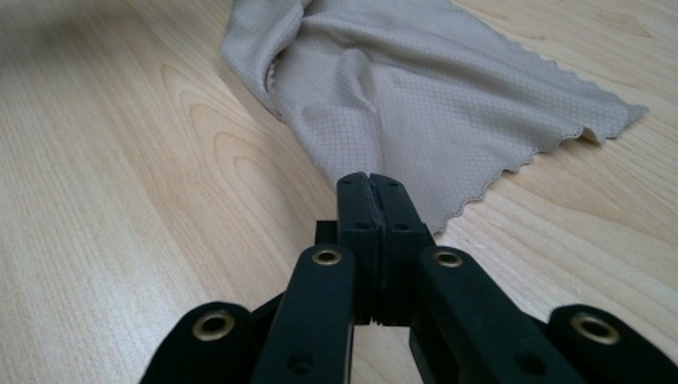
Is the camera closer to pixel (283, 269) than to pixel (430, 44)? Answer in JSON.
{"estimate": true}
Depth to the cloth @ (416, 96), please. I need it in m. Answer in JSON.
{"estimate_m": 0.208}
What is the Euclidean distance between pixel (434, 93) and the cloth @ (416, 96), in m? Answer in JSON.
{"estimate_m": 0.011}
What's the depth of pixel (43, 23) in this frame, in m? Answer in JSON.
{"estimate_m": 0.250}
Distance of pixel (618, 183) from the lens, in m? Answer in JSON.
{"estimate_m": 0.177}
Which has the lower depth value, pixel (434, 93) or pixel (512, 250)? Answer in JSON.
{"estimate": "pixel (512, 250)"}
Please tell me the depth of pixel (677, 184) as seen from the camera. I need it in m. Answer in JSON.
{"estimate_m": 0.177}
